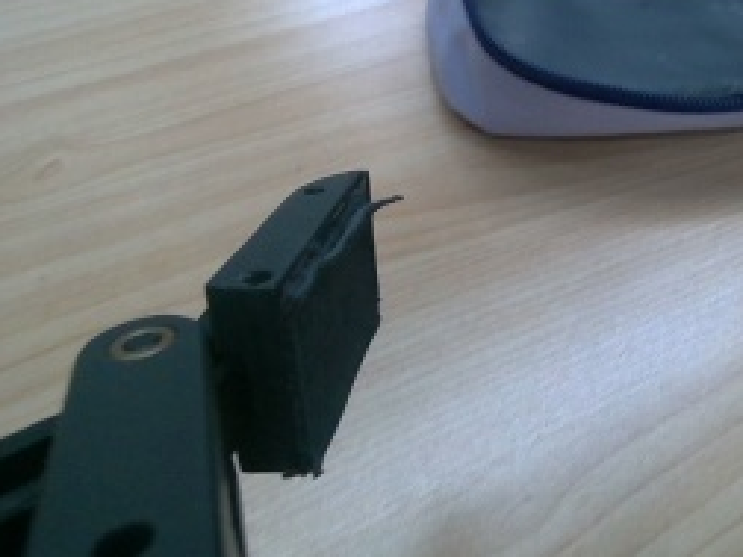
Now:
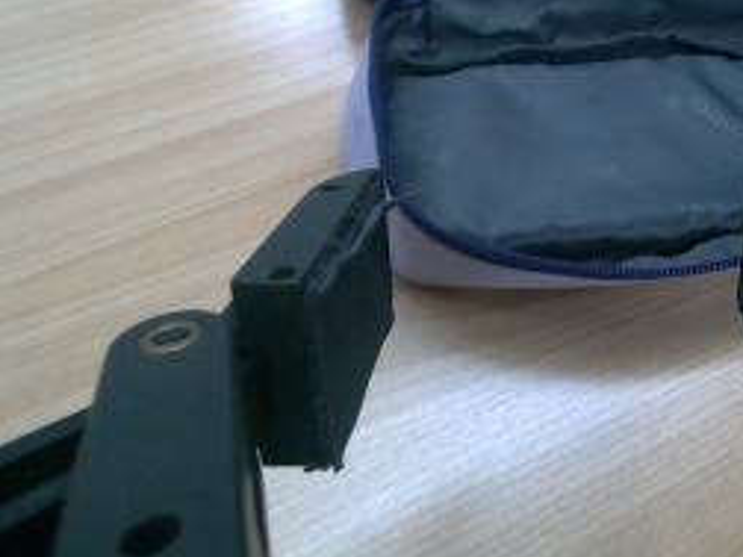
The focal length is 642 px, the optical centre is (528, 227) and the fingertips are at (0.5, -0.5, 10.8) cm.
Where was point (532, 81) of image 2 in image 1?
out of view
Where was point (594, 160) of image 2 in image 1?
[646, 49]
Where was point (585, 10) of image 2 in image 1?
out of view
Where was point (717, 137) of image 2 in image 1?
out of view
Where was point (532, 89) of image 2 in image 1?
out of view
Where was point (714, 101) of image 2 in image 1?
out of view
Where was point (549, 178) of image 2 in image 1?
[608, 59]
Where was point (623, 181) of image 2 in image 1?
[673, 64]
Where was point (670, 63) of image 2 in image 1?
out of view
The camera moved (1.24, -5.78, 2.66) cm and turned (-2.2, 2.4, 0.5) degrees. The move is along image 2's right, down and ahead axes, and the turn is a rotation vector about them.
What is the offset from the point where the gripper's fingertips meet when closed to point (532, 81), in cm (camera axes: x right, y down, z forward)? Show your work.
Match in image 1: out of view, so can't triangulate
Depth by eye ≈ 24.6 cm
Right of the camera = (x − centre x) × depth / focal length = (532 − 528) × 24.6 / 642 = 0.2 cm
Down from the camera = (y − centre y) × depth / focal length = (81 − 227) × 24.6 / 642 = -5.6 cm
From the fingertips = (right, down, depth) − fingertips = (0.2, -5.6, 24.6) − (0.5, -0.5, 10.8) = (-0.3, -5.1, 13.8) cm
Between the fingers? no
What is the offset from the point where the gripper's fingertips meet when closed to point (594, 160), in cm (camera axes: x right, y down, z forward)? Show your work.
Match in image 1: (646, 49)
Lens distortion: small
Corrected for the turn = (646, 49) rotated by (2.2, -2.4, -0.5) degrees = (618, 23)
Disparity in y = 23 − 160 = -137 px
Pixels from centre = 23 − 227 = -204 px
Depth = (focal length × move down − pixels from centre × move ahead) / disparity = (642 × (-5.78) − (-204) × 2.66) / (-137) = (-3710.76 − (-542.64)) / (-137) = -3168.12 / (-137) = 23.1 cm
Right of the camera = (x − centre x) × depth / focal length = (594 − 528) × 23.1 / 642 = 2.4 cm
Down from the camera = (y − centre y) × depth / focal length = (160 − 227) × 23.1 / 642 = -2.4 cm
From the fingertips = (right, down, depth) − fingertips = (2.4, -2.4, 23.1) − (0.5, -0.5, 10.8) = (1.9, -1.9, 12.3) cm
Between the fingers? no
